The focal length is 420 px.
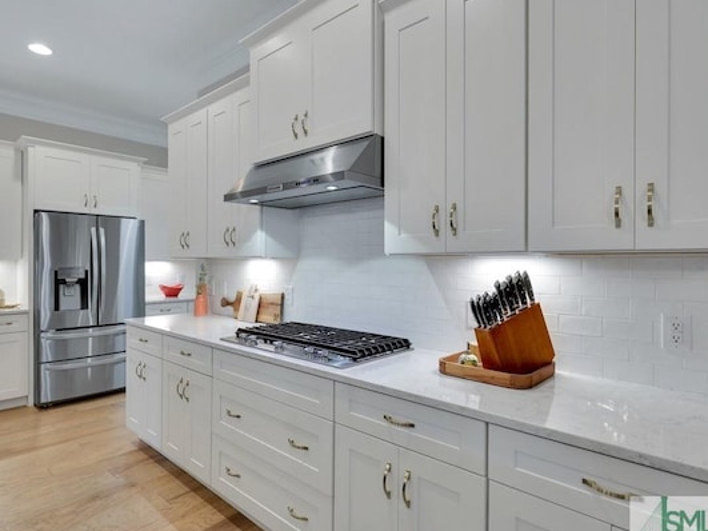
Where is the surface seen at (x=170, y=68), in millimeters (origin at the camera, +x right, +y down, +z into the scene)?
(-1669, -1778, 3781)

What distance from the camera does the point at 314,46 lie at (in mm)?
2160

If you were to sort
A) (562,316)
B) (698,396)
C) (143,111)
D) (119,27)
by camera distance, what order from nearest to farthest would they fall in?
(698,396) → (562,316) → (119,27) → (143,111)

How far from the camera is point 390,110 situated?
1.91 meters

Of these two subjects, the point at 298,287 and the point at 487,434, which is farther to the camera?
the point at 298,287

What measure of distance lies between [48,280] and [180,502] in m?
2.74

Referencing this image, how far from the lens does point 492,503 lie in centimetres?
127

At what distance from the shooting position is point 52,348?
399 centimetres

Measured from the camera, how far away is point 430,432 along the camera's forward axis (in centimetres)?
141

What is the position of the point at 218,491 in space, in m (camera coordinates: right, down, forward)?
(-0.76, 1.25, 2.30)

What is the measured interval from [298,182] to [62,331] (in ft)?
11.2

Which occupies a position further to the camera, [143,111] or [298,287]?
[143,111]

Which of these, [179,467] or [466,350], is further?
[179,467]

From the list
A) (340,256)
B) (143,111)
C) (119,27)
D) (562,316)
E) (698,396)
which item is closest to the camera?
(698,396)

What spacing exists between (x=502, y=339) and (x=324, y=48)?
161cm

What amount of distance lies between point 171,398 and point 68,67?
310 cm

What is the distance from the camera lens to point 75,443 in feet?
10.4

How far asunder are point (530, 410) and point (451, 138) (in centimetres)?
105

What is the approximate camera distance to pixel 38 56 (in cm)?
349

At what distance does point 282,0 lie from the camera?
283cm

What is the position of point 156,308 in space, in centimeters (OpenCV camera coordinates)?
(-230, 51, 483)

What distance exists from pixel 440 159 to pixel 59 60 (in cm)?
365

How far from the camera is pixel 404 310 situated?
223 cm
